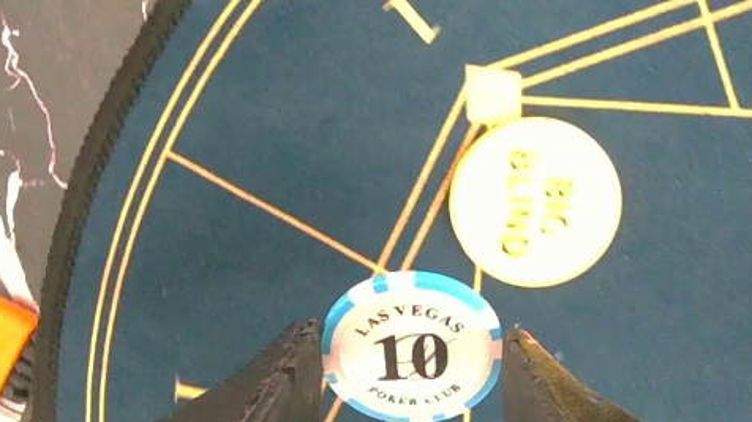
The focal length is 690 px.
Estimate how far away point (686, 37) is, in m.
0.193
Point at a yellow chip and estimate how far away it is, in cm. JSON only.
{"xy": [537, 196], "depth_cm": 20.4}
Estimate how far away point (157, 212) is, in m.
0.214
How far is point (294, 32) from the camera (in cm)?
19.7
